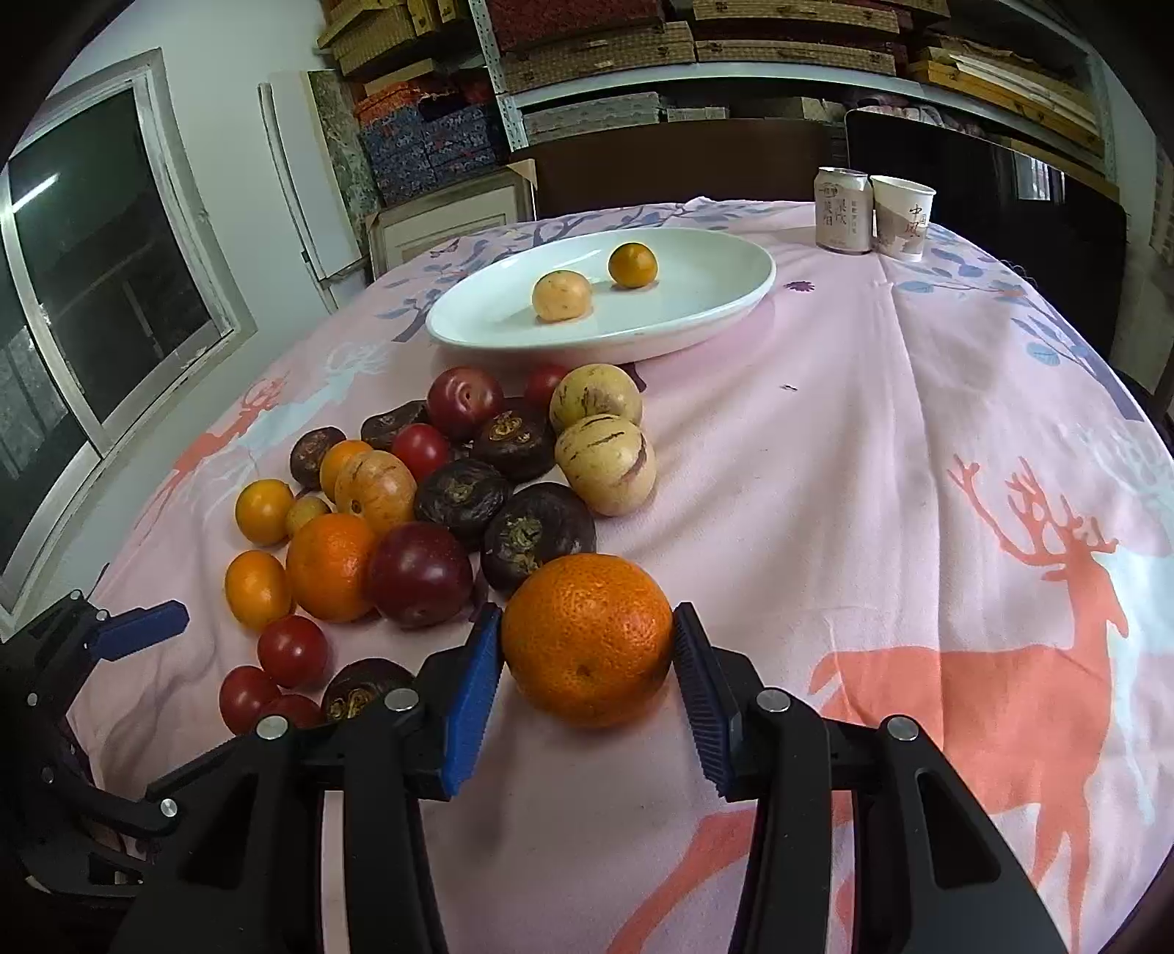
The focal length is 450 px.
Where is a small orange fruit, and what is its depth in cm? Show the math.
Pixel: (588, 621)
Opposite edges: (501, 640), (671, 640)
Span in pixels = 671 - 501 = 170 px
True span: about 4.2 cm
Depth = focal length * true span / span in pixels = 450 * 4.2 / 170 = 11.1 cm
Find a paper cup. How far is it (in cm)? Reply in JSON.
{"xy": [902, 203], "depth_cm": 28.7}
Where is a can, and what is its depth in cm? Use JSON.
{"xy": [841, 190], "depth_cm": 31.5}
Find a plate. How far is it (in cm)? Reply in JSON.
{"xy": [715, 276], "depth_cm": 31.1}
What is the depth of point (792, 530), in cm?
15.5
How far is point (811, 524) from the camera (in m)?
0.155
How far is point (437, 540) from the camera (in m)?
0.151
